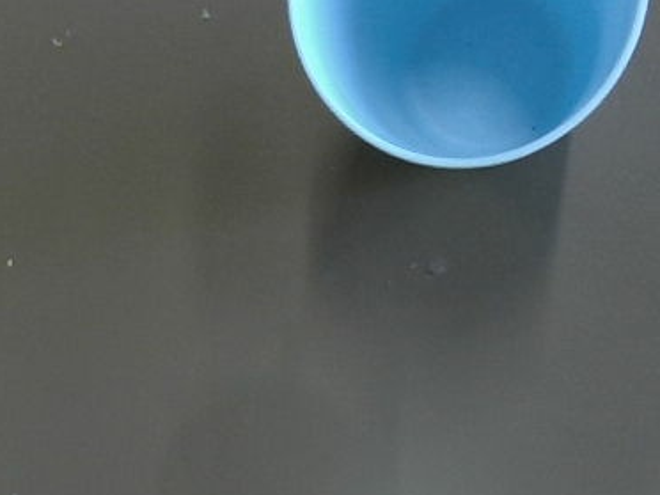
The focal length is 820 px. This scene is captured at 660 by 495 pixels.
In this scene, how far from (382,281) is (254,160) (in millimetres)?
58

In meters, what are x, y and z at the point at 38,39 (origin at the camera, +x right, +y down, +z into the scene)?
(-0.099, -0.070, 0.292)

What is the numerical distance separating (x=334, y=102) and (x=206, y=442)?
0.14 m

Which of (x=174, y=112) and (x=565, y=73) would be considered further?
(x=174, y=112)

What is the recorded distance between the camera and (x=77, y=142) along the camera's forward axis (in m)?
0.29

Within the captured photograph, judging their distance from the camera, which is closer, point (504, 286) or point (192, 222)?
point (504, 286)

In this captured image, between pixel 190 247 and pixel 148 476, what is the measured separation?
79 mm

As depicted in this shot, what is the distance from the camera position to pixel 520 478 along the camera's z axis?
0.25 meters

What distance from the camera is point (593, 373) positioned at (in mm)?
243

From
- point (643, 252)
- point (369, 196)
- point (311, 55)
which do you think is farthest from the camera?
point (369, 196)

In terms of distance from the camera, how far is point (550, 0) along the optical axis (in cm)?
24.0

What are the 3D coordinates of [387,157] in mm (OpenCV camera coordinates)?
(18, -29, 261)

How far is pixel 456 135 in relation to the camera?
0.831 ft

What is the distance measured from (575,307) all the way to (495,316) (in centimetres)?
2.4

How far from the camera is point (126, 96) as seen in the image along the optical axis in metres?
0.28

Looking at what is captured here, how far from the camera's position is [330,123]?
26.6cm

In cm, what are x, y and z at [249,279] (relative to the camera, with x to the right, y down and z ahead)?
(-2.6, 1.1, 27.1)

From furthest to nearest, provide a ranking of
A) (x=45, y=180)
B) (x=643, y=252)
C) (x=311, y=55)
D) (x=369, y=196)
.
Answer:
1. (x=45, y=180)
2. (x=369, y=196)
3. (x=643, y=252)
4. (x=311, y=55)

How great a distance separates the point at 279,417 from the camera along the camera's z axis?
0.27 metres

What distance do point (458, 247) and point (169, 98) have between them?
10.8cm

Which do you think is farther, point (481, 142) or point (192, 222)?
point (192, 222)

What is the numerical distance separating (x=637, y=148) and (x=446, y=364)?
88mm

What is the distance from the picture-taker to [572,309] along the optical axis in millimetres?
245
